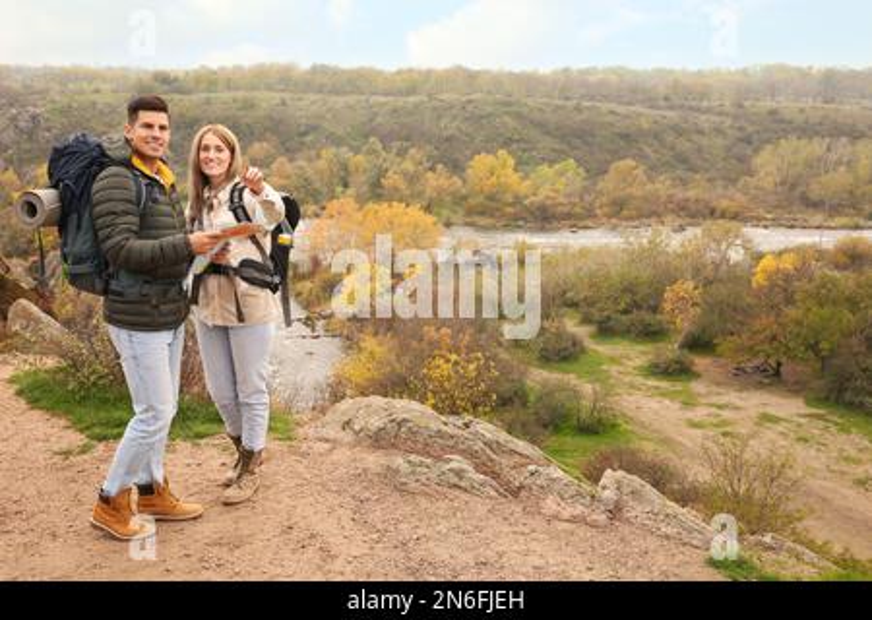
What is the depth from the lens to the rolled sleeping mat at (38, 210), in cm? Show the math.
Edge pixels: (17, 206), (61, 206)
True size across the view: about 20.8 cm
Size in pixels = 61 - 17 = 44 px
Focal length: about 800 px
Distance from the camera = focal length * true size / size in pixels = 800 * 20.8 / 44 = 378.2 cm
